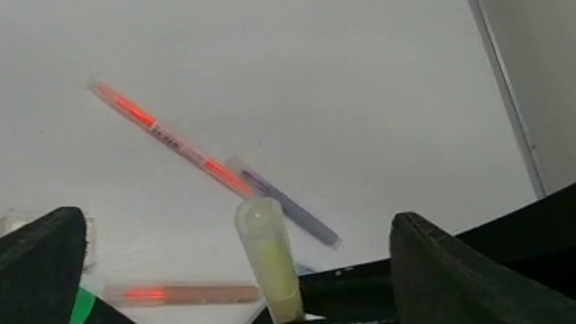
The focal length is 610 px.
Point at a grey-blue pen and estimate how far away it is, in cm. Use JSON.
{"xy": [251, 177], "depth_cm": 47.7}
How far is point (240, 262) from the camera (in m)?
0.451
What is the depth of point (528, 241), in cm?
18.2
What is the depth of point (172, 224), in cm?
42.6
